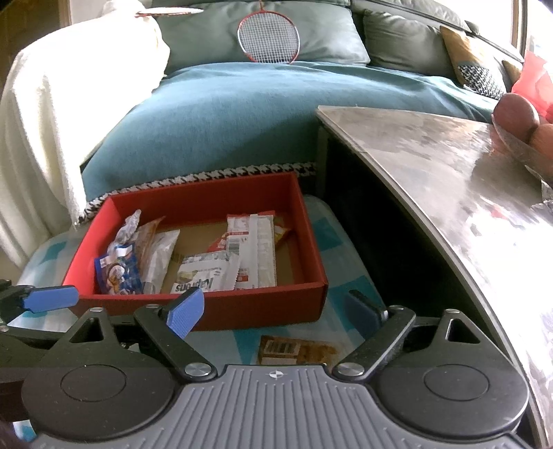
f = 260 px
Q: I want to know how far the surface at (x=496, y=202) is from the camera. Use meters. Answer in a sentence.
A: The estimated depth of the surface at (x=496, y=202) from the camera is 0.175 m.
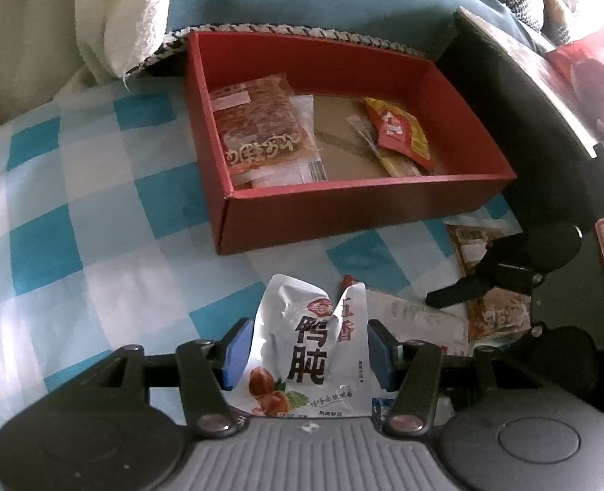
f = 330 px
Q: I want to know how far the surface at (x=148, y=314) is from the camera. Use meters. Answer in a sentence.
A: The estimated depth of the surface at (x=148, y=314) from the camera is 0.184 m.
